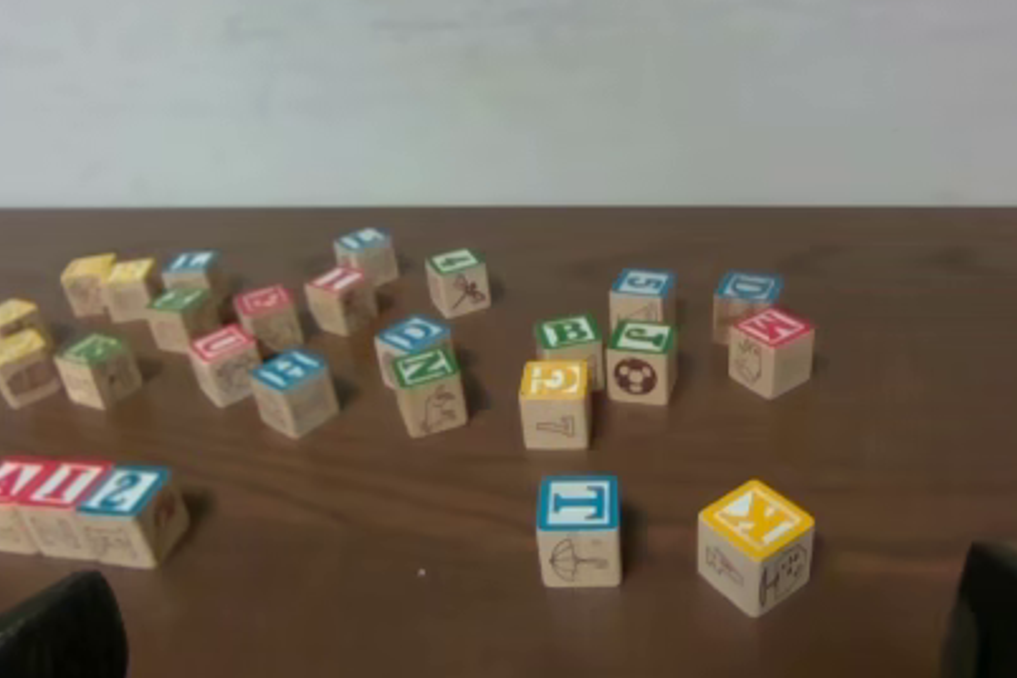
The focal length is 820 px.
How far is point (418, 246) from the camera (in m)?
0.600
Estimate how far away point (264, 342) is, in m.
0.478
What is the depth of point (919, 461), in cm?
35.4
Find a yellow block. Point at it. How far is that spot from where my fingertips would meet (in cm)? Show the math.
Where the fingertips would meet: at (516, 637), depth: about 9.5 cm
Yellow block: at (755, 517), depth: about 29.6 cm
Ahead = object depth - fingertip depth = 29.6 - 9.5 = 20.1 cm
Right of the fingertips: about 8.6 cm
Down from the fingertips: about 3.1 cm
Total distance = sqrt(ahead^2 + right^2 + down^2) = sqrt(20.1^2 + 8.6^2 + 3.1^2) = 22.1 cm
